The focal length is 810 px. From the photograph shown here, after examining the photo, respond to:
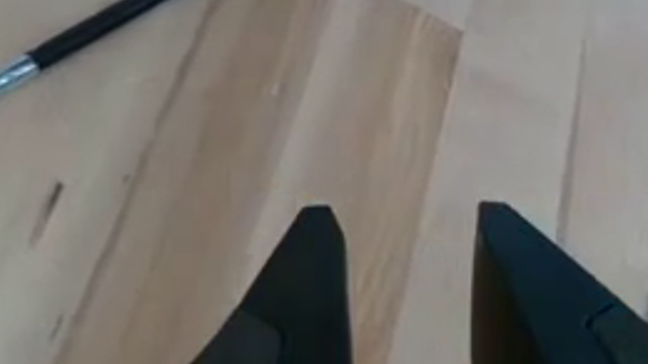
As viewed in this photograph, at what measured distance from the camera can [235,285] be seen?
20.7 centimetres

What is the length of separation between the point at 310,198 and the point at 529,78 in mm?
91

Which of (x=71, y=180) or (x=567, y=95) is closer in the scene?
(x=71, y=180)

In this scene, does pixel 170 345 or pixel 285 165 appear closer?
pixel 170 345

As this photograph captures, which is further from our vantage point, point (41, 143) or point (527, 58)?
point (527, 58)

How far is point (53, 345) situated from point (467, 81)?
5.66 inches

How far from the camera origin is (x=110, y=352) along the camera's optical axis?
0.19 metres

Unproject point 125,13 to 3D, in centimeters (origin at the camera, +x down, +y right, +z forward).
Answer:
(-4.6, -5.4, 21.7)

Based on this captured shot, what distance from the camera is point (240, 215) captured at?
0.21m

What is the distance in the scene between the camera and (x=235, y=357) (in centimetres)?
7.1

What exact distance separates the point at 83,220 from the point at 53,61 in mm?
43

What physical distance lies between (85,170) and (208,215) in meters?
0.03

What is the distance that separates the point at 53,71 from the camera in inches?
8.14

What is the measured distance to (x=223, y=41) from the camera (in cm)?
22.7

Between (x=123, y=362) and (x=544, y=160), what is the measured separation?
141 mm

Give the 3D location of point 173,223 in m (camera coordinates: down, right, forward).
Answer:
(0.010, -0.038, 0.206)

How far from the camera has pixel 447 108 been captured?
248 mm

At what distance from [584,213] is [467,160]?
0.140 feet

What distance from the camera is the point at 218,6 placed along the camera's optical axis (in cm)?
23.0

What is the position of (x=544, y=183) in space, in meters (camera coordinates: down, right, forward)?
(0.000, 0.068, 0.252)

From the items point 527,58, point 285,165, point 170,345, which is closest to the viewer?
point 170,345

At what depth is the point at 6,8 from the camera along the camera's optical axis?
0.21 metres

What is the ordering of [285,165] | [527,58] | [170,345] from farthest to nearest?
[527,58] → [285,165] → [170,345]
